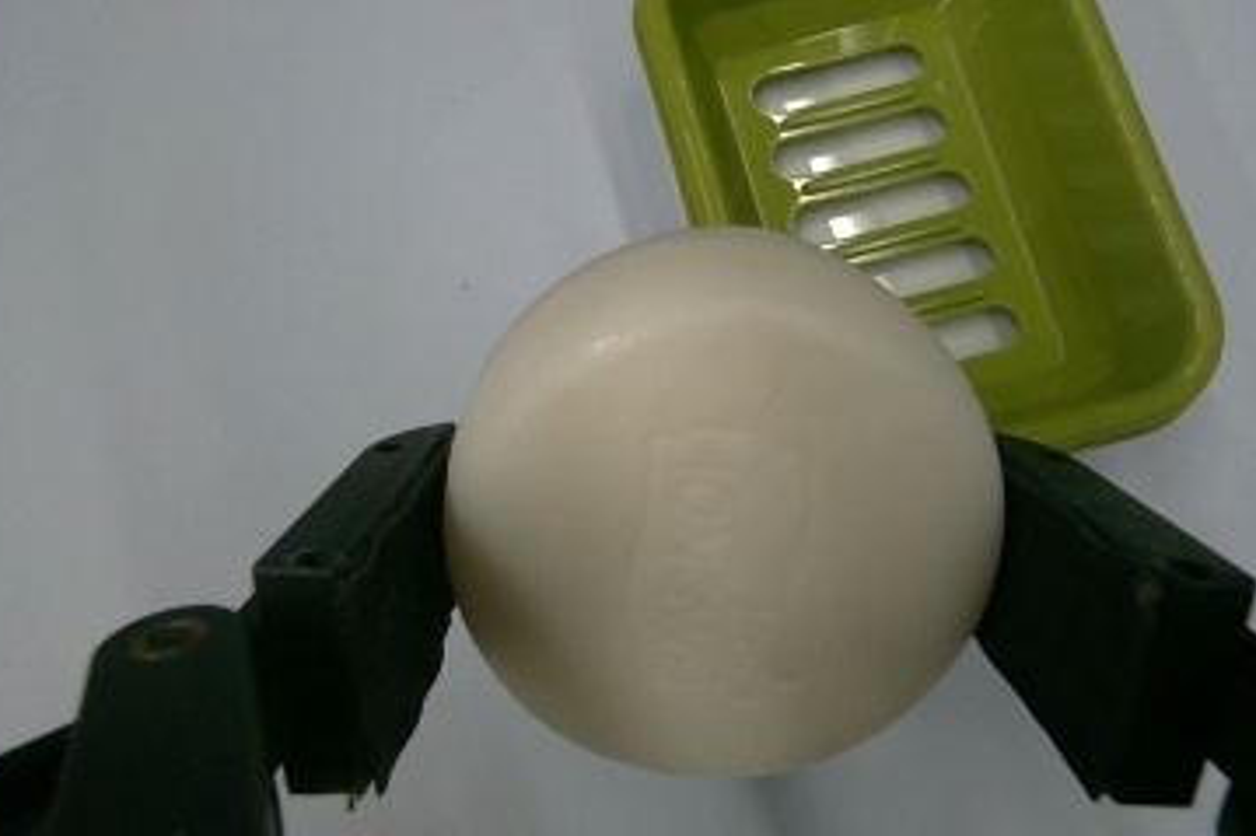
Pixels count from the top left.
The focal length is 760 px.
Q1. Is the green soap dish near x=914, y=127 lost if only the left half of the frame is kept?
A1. yes

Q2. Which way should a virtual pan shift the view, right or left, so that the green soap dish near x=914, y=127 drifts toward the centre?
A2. right

